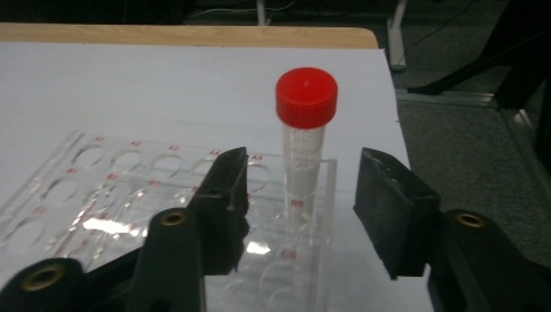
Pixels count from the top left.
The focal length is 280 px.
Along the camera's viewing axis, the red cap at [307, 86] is 9.3 cm out.
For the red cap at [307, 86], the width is 1.9 cm.
